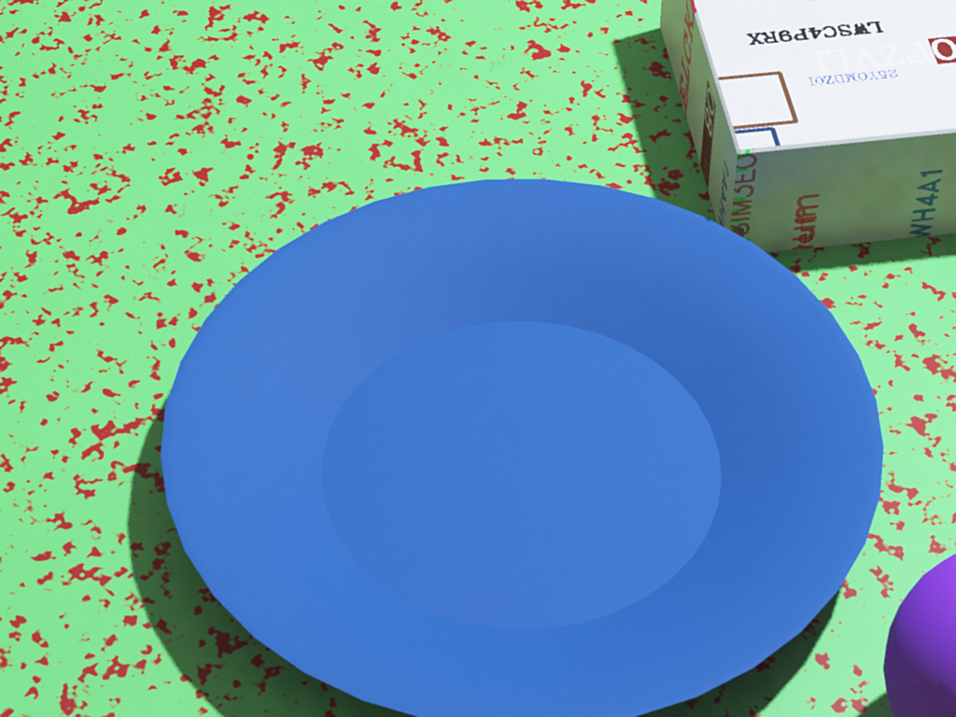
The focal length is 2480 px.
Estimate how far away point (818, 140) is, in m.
0.642
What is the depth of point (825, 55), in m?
0.664
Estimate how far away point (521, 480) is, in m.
0.611
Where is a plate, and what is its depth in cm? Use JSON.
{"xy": [522, 452], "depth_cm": 61.7}
